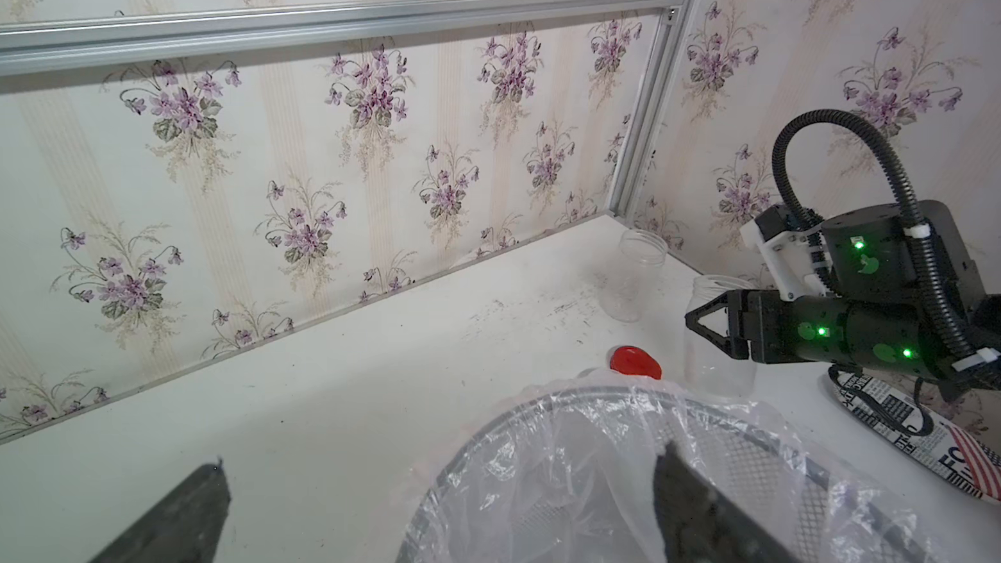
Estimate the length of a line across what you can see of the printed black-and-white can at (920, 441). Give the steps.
Real size ≈ 5.7 cm
Edges: (910, 458), (938, 414)
Size in pixels = sqrt((938 - 910)^2 + (458 - 414)^2) = 52 px
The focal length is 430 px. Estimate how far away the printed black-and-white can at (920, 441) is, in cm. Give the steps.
Distance from the camera = focal length * real size / size in pixels = 430 * 5.7 / 52 = 47.1 cm
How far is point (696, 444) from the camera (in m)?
0.214
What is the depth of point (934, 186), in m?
0.549
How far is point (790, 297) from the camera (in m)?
0.406
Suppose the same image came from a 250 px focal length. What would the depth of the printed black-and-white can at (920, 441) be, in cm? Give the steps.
Distance from the camera = focal length * real size / size in pixels = 250 * 5.7 / 52 = 27.4 cm
